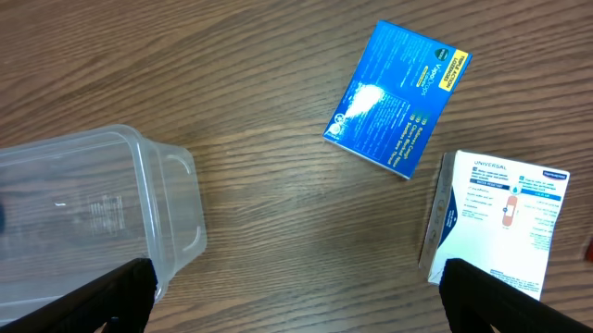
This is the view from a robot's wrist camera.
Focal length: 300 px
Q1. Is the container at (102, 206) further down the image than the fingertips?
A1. No.

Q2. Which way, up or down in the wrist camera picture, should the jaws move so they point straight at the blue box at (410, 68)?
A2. Direction: up.

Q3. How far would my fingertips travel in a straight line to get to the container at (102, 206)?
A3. The fingertips are 312 mm from the container at (102, 206).

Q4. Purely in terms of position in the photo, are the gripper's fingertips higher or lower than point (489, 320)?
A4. In the photo, the gripper's fingertips appear higher than point (489, 320).

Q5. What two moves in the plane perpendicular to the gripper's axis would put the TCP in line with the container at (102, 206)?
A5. To line the gripper up with the container at (102, 206) in its own frame, it should move 211 mm to the left and 106 mm down.

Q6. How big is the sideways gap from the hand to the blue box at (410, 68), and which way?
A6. My estimate is 95 mm to the right.

